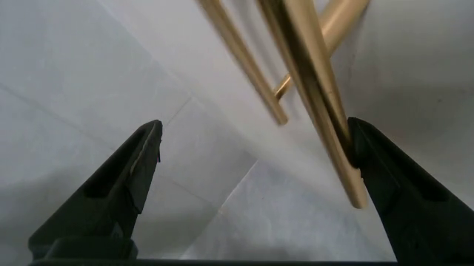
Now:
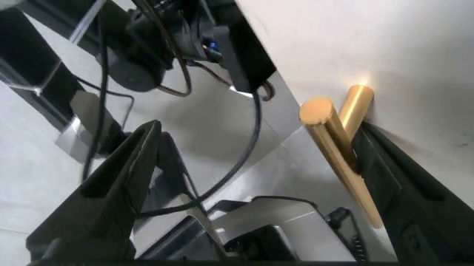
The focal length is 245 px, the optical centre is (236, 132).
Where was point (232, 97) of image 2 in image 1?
hidden
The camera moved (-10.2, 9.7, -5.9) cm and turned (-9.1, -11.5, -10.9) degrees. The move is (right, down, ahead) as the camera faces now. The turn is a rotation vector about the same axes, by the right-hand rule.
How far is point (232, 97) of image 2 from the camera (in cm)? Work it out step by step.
Same point in image 1: hidden, so can't triangulate
Depth ≈ 71.1 cm
